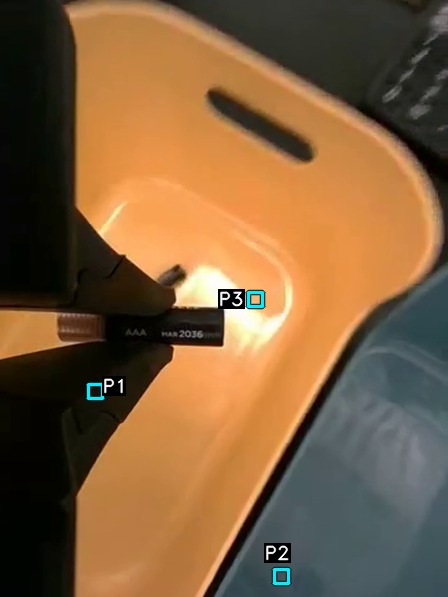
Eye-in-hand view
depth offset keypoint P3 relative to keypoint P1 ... 22 centimeters.
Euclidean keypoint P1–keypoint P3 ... 23 centimeters.
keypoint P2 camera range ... 26 centimeters.
